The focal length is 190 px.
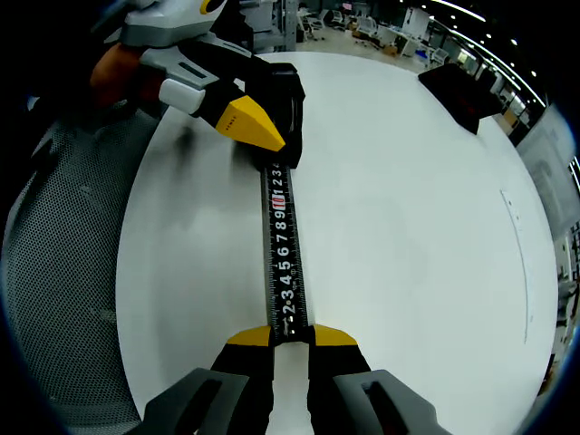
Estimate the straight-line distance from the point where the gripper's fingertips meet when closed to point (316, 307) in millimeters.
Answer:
15

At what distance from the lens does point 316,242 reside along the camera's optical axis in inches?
5.73

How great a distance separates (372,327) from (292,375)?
0.231 ft

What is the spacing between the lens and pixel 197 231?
0.147m

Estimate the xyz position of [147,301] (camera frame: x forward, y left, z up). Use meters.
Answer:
(0.124, 0.128, -0.063)

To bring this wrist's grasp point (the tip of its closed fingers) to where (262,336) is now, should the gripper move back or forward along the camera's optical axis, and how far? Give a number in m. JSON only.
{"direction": "back", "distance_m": 0.040}

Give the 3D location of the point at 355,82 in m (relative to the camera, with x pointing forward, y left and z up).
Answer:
(0.242, -0.107, 0.250)

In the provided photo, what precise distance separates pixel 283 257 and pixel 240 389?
85 mm

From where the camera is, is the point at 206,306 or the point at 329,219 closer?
the point at 206,306

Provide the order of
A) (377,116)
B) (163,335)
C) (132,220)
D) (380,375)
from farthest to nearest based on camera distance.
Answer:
(377,116) > (132,220) > (163,335) > (380,375)

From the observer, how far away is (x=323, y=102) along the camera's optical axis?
8.25 inches

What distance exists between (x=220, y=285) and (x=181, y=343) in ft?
0.205

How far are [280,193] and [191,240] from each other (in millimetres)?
84

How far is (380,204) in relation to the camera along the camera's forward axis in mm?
157

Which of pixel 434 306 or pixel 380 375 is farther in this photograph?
pixel 434 306

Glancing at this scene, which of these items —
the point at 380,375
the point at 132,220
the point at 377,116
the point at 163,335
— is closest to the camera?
the point at 380,375

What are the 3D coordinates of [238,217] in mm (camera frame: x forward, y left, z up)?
(151, 44, 9)

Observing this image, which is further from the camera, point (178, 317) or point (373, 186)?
point (373, 186)

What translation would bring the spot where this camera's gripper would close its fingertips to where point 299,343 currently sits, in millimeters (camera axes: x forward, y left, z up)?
(-5, -1, -20)

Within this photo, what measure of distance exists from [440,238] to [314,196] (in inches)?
5.21

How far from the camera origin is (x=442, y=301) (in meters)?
0.127

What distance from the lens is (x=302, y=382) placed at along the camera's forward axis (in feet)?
0.356

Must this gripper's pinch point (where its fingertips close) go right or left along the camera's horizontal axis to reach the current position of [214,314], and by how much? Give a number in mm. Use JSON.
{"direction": "left", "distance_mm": 63}

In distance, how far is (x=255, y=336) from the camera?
0.084 m

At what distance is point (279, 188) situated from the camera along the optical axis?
15.6 centimetres

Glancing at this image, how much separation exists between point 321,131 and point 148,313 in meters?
0.247

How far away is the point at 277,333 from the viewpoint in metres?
0.102
